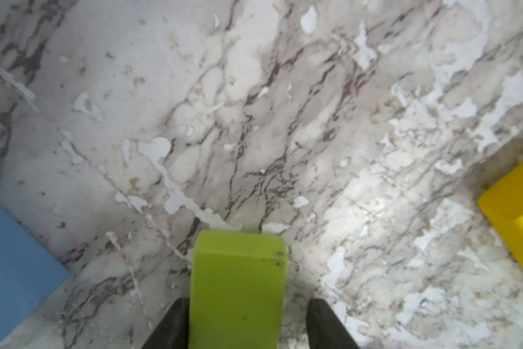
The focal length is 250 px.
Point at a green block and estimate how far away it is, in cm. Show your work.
Location: (240, 262)
Opposite edges: (189, 307), (281, 314)
Apparent size = √((281 − 189)² + (314 − 307)²) = 92 px
Real size ≈ 2.9 cm
Distance from the camera = focal length × real size / apparent size = 250 × 2.9 / 92 = 7.9 cm
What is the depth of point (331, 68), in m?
0.084
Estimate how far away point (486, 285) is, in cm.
10.1
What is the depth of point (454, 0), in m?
0.081
